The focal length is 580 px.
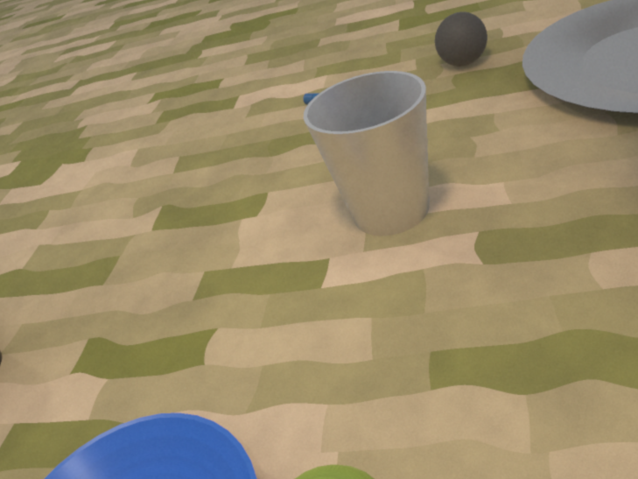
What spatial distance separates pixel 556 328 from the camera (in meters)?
0.348

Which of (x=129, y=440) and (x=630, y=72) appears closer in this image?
(x=129, y=440)

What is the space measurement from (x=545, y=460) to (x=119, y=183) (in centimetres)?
53.1

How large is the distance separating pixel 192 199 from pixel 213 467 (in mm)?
318

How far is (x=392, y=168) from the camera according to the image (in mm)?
412

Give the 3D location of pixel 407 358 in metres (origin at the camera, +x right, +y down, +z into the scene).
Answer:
(0.055, 0.074, 0.362)

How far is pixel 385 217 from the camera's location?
1.458 ft

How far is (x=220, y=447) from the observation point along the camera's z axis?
326 millimetres

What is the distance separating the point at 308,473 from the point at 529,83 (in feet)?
1.523

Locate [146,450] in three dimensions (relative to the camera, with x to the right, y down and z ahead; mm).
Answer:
(-102, 124, 346)

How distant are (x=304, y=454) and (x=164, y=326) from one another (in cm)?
17.2

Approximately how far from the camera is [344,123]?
18.41 inches

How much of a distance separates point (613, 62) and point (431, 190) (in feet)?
0.792

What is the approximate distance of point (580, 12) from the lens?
63.4 cm

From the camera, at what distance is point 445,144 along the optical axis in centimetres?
53.8

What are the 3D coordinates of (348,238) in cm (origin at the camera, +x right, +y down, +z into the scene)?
(2.4, -0.1, 47.0)

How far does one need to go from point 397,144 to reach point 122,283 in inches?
10.62

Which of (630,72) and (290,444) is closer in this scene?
(290,444)

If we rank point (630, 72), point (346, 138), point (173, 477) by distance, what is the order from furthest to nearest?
point (630, 72) > point (346, 138) > point (173, 477)

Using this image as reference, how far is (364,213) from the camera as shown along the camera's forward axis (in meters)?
0.447

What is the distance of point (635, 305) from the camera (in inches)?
13.57

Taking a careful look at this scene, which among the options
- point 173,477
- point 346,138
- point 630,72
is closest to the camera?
point 173,477

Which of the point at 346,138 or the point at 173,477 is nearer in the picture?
the point at 173,477
